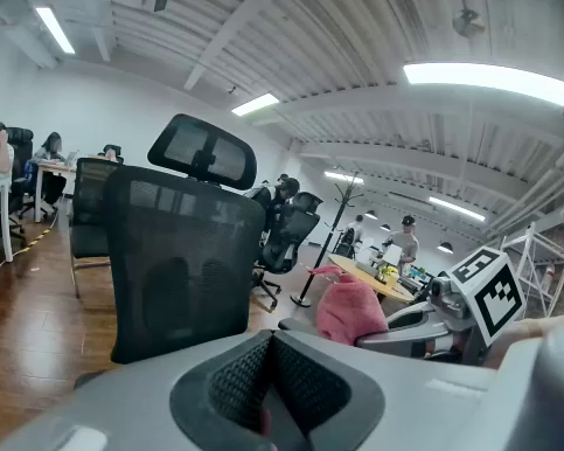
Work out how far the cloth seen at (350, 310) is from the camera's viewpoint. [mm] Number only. 181
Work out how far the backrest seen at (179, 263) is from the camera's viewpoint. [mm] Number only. 430
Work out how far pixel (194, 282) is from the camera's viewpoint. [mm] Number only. 461
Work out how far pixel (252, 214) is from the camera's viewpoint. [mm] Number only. 635
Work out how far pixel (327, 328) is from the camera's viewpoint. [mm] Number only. 191
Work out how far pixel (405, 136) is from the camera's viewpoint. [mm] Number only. 2821
